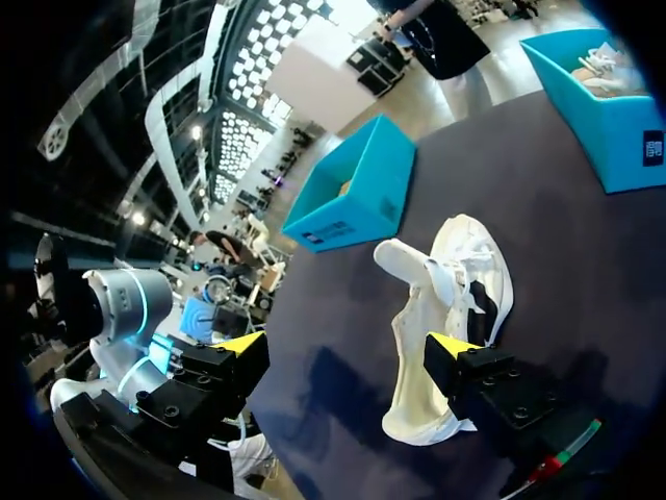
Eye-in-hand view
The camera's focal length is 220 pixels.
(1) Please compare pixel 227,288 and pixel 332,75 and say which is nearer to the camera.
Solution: pixel 227,288
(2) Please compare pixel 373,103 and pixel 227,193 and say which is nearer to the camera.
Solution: pixel 373,103
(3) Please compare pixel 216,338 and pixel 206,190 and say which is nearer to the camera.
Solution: pixel 216,338
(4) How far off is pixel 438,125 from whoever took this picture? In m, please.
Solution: about 1.99 m
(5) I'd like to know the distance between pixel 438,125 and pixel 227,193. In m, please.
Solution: about 6.94 m
